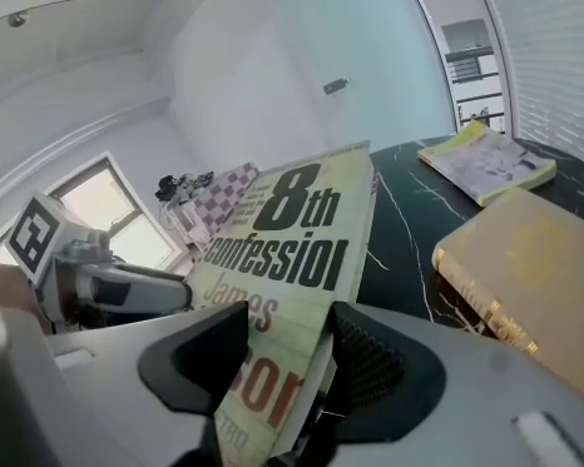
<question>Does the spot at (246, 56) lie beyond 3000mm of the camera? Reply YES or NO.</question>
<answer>NO</answer>
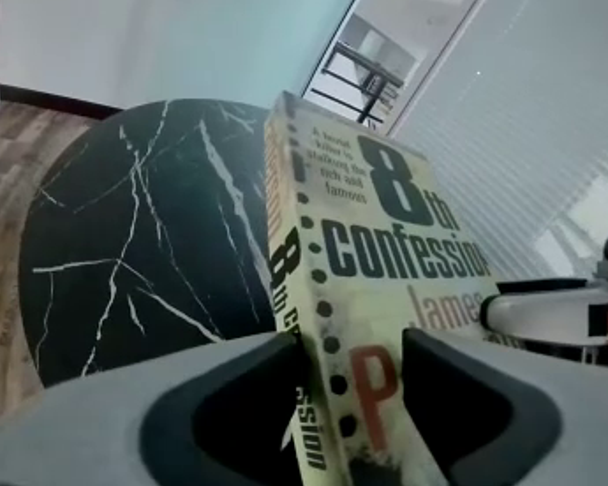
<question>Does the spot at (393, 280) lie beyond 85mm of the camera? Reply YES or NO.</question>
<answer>YES</answer>
